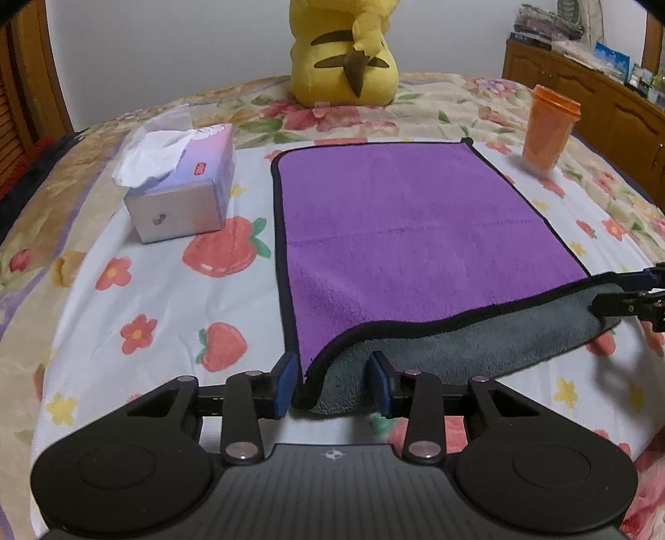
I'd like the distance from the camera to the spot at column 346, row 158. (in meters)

Depth: 0.356 m.

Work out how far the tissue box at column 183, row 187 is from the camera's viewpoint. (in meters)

I'd estimate 0.229 m.

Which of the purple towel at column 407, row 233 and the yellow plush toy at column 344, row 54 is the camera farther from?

The yellow plush toy, I'd say.

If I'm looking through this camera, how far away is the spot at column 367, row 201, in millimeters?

Close to 293 mm.

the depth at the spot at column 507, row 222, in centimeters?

The camera is 28.2 cm from the spot at column 507, row 222.

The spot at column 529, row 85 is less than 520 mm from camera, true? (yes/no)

No.

